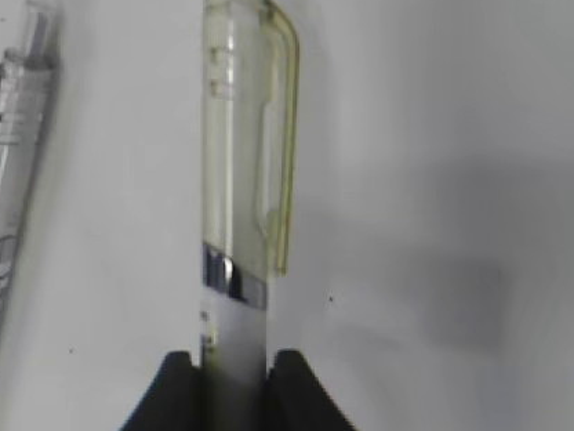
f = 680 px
Query: Who is nearer to the camera, point (60, 413) or point (515, 283)? Use a full sentence.
Result: Of point (60, 413) and point (515, 283), the shallower in depth is point (515, 283).
Query: Camera-to-point (75, 82) range? Answer in cm. Use a full sentence.
Result: Point (75, 82) lies at roughly 14.7 cm from the camera.
Query: I want to know how far point (140, 47) is from the camera. Answer in cm. Use a full sentence.
Result: Along the camera's viewing axis, point (140, 47) is 14.2 cm out.
Query: how far is it point (86, 68) to point (486, 7)
Answer in cm. Use a full sentence.
Result: The 3D distance between point (86, 68) and point (486, 7) comes to 8.2 cm.
Query: i need the depth for point (444, 111)
Answer in cm. Use a full sentence.
Result: The distance from the camera to point (444, 111) comes out to 13.4 cm.
